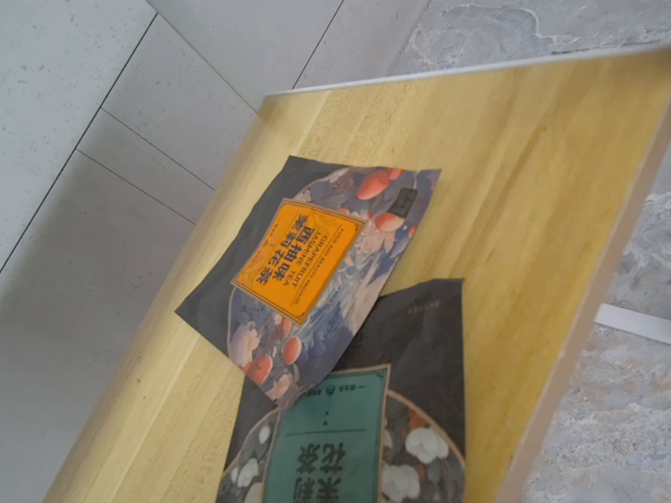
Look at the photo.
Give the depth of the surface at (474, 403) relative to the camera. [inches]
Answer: Maybe 3.2 inches.
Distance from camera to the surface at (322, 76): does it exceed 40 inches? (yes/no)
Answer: no
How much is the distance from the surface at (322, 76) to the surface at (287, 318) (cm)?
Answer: Around 40.3 centimetres.
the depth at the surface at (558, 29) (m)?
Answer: About 0.349 metres.
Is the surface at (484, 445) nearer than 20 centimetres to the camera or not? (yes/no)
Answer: yes
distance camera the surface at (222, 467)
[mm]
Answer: Close to 128 millimetres.
